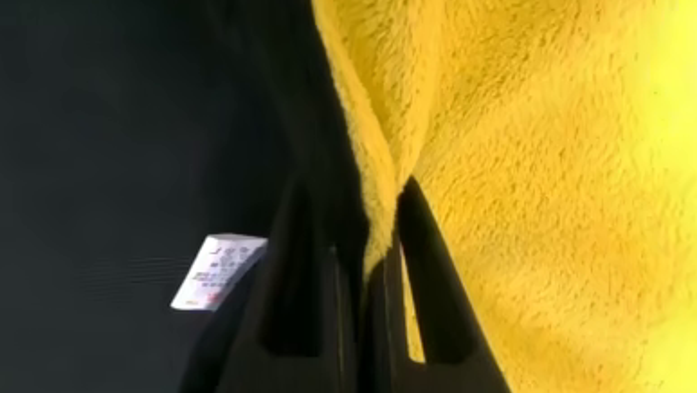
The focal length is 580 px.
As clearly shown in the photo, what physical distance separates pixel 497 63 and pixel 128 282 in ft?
0.317

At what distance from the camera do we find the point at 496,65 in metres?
0.130

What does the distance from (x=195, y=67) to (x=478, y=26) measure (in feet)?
0.197

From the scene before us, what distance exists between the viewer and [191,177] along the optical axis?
0.127 meters

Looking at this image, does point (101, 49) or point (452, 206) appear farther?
point (452, 206)

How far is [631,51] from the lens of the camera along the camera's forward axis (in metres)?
0.133

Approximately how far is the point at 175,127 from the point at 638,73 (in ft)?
0.334

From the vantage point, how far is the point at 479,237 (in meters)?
0.142

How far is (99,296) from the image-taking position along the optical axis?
0.433 ft

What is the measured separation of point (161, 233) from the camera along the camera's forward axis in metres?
0.130

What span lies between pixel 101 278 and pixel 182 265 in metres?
0.019

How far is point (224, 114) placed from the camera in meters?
0.124

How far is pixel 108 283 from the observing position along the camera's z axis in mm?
132

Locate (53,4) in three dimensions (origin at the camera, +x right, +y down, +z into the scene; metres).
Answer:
(-0.058, -0.037, 0.110)

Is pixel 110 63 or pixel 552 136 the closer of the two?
pixel 110 63

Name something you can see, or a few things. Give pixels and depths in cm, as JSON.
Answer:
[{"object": "yellow towel", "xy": [591, 145], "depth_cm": 13.9}]

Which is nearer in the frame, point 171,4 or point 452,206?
point 171,4

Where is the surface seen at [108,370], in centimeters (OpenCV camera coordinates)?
(-6.0, 4.4, 13.8)
